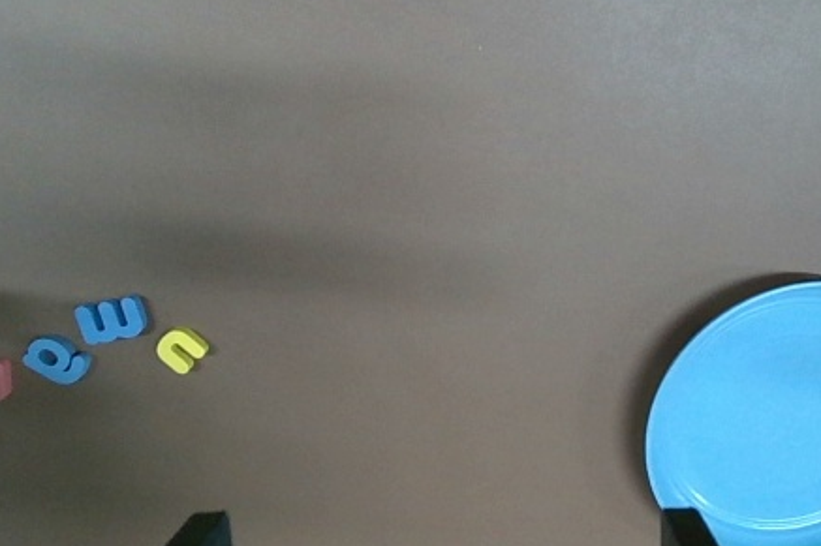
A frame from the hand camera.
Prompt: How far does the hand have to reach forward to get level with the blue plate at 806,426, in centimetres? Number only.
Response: 28.5

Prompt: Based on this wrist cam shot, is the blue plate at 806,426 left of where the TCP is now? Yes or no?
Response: No.

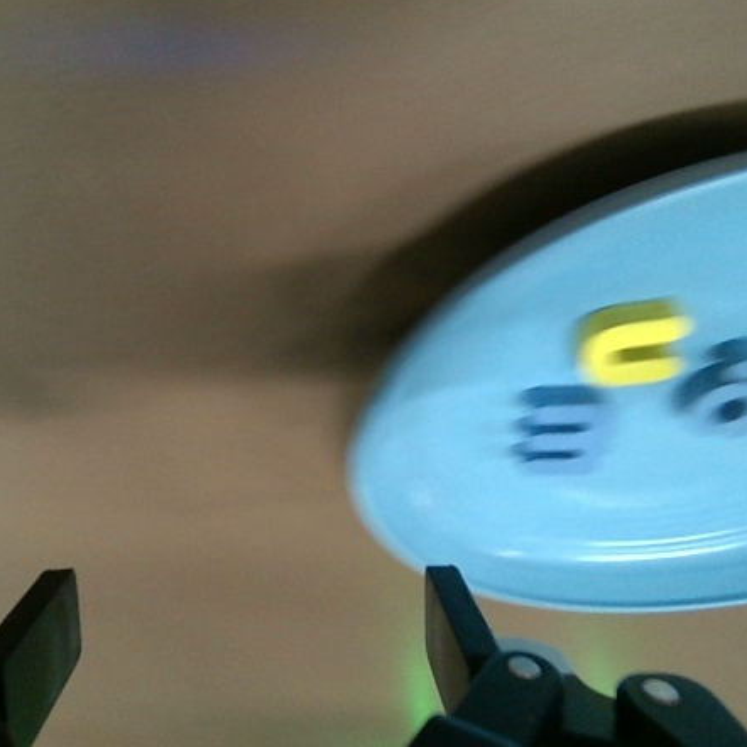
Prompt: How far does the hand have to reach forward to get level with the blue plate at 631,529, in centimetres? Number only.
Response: 6.7

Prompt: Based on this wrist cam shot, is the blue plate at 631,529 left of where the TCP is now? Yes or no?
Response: No.

